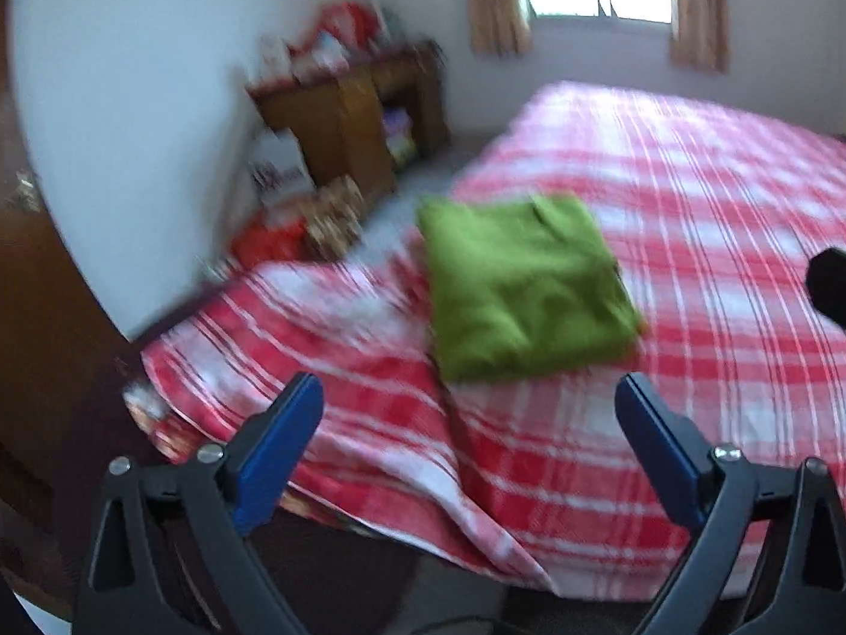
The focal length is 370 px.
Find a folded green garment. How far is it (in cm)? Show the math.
Location: (525, 290)
Edges: (429, 295), (619, 273)
Size in pixels = √((619 - 429)² + (295 - 273)²) = 191 px
Actual size ≈ 19.5 cm
Distance from the camera = focal length × actual size / size in pixels = 370 × 19.5 / 191 = 37.8 cm
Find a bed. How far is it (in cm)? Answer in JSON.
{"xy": [748, 284], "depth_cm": 38.0}
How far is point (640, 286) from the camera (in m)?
0.404
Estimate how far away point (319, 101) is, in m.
1.376
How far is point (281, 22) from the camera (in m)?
1.423
